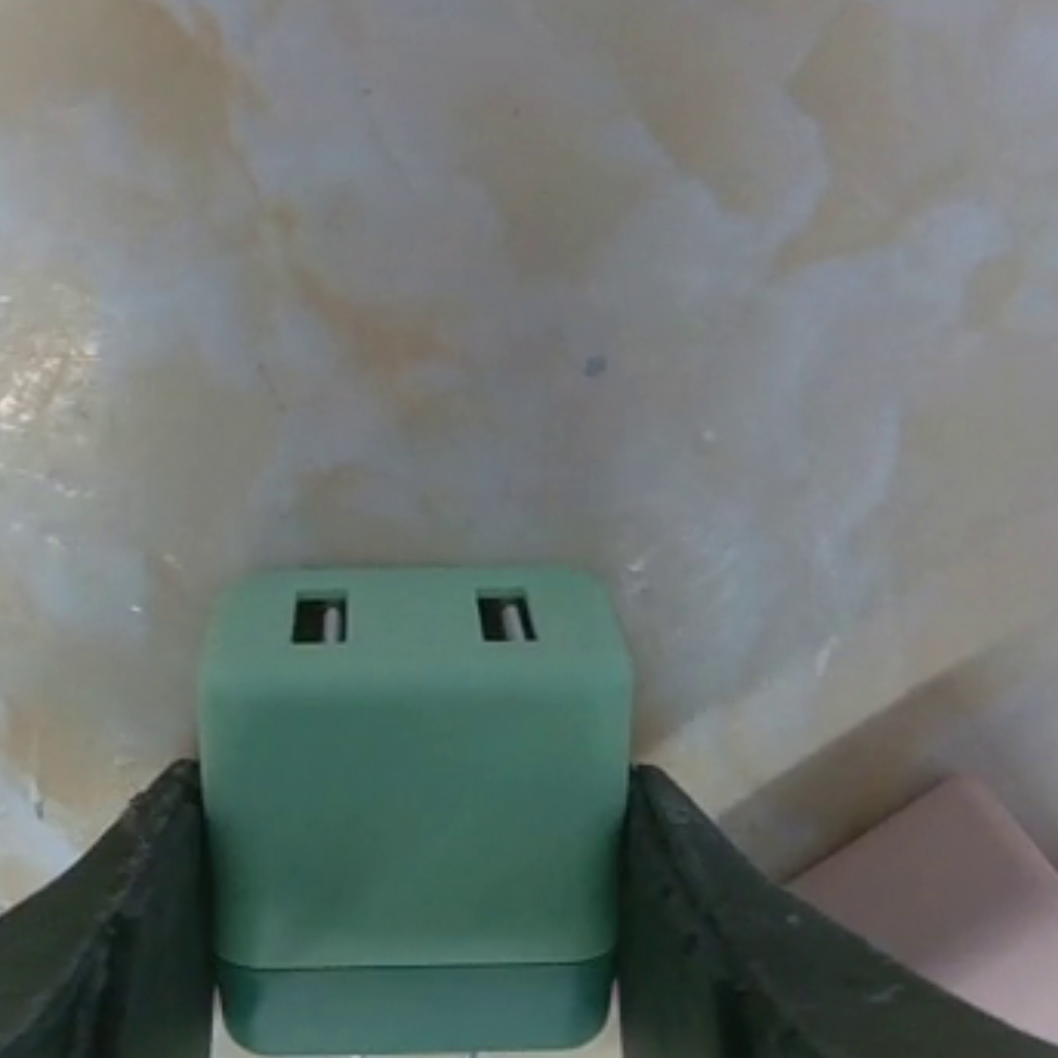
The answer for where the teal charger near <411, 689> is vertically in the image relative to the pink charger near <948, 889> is up.
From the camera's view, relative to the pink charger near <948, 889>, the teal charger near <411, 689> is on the left.
